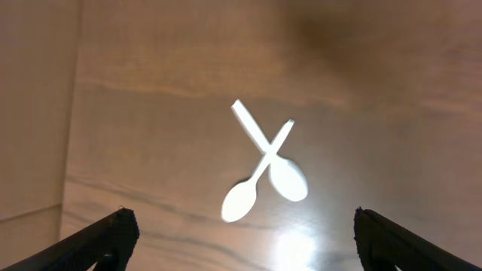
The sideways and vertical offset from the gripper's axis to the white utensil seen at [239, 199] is 5 mm to the left and 169 mm down.
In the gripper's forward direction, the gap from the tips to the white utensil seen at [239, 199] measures 211 mm.
